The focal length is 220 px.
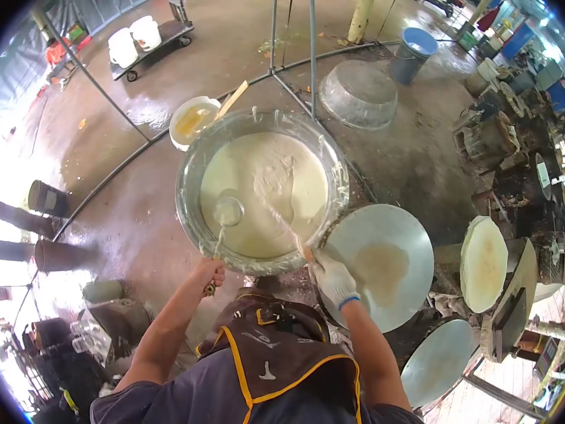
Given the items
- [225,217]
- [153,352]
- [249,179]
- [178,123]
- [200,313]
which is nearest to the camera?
[153,352]

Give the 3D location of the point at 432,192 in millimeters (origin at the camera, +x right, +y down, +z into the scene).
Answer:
(1271, -174, 1512)

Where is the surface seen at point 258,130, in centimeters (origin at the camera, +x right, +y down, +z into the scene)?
(-9.6, -31.5, 80.0)

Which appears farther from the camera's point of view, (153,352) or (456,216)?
(456,216)

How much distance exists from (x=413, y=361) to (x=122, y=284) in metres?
1.879

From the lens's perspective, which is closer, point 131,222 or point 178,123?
point 178,123

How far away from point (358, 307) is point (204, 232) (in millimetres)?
532

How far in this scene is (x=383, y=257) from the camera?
56.4 cm

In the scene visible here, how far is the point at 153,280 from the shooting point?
1.336 meters

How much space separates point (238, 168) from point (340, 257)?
0.480m

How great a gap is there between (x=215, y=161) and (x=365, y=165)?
1201mm

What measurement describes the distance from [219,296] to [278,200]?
0.860 metres

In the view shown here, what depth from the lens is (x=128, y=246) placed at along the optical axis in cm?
134.5

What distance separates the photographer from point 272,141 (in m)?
0.809

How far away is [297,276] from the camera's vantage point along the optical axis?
53.23 inches

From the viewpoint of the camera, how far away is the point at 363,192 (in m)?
1.474

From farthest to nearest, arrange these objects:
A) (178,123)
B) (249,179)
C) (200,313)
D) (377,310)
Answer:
1. (200,313)
2. (178,123)
3. (249,179)
4. (377,310)

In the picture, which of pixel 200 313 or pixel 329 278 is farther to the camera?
pixel 200 313

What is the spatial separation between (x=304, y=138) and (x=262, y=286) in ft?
2.832

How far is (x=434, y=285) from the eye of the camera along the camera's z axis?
0.912 metres

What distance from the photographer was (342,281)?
1.432ft

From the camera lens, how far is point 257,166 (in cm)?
78.5

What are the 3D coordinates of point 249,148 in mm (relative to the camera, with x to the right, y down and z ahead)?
(-126, -242, 794)
